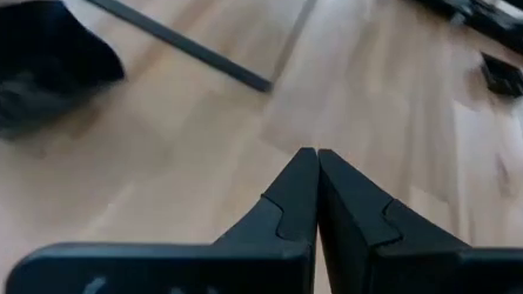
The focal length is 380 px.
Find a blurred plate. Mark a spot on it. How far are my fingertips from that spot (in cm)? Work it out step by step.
Where the fingertips would meet: at (322, 169), depth ≈ 11.0 cm
Blurred plate: at (14, 65), depth ≈ 24.4 cm
Ahead = object depth - fingertip depth = 24.4 - 11.0 = 13.4 cm
Right of the fingertips ≈ -18.6 cm
Down from the fingertips ≈ -4.4 cm
Straight-line distance = sqrt(ahead^2 + right^2 + down^2) = sqrt(13.4^2 + (-18.6)^2 + (-4.4)^2) = 23.3 cm
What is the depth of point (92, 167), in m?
0.222
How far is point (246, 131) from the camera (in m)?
0.282
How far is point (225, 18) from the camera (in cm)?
36.2
